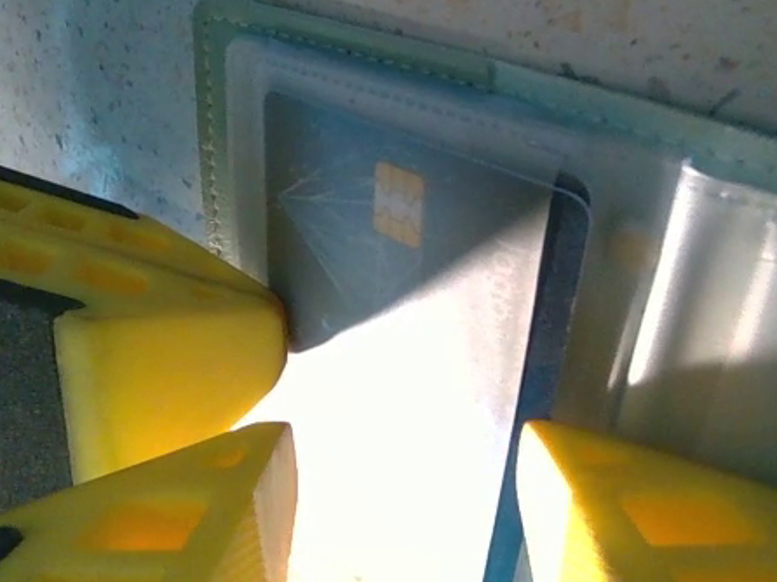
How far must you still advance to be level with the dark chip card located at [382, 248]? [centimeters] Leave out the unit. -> 1.9
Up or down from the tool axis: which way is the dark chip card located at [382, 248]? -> up
